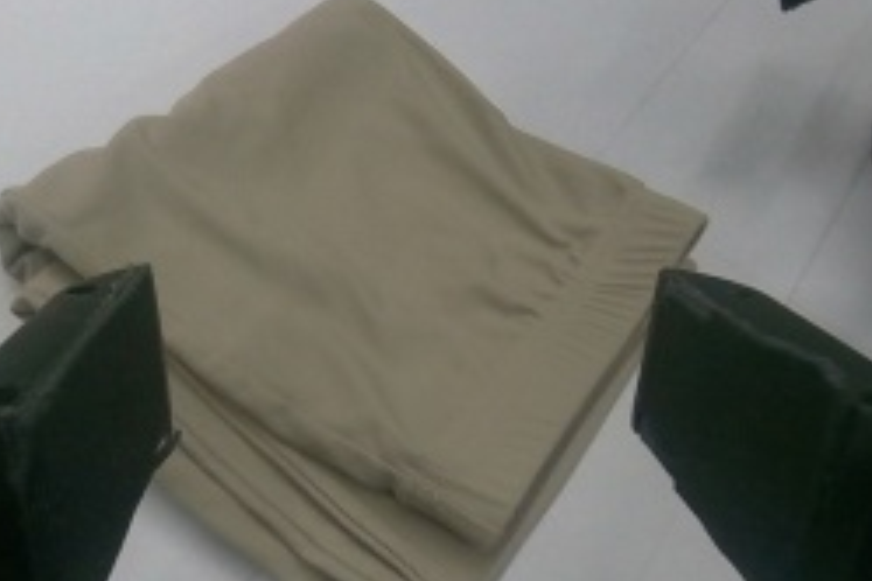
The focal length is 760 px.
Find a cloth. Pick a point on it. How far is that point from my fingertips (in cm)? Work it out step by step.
Where the fingertips would meet: pixel (384, 359), depth ≈ 10.8 cm
Cloth: pixel (344, 306), depth ≈ 23.7 cm
Forward = object depth - fingertip depth = 23.7 - 10.8 = 12.9 cm
Right of the fingertips ≈ -0.6 cm
Down from the fingertips ≈ -2.2 cm
Straight-line distance = √(forward² + right² + down²) = √(12.9² + (-0.6)² + (-2.2)²) = 13.1 cm
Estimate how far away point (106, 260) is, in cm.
22.1
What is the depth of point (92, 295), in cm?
9.9
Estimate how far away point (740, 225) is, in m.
0.30
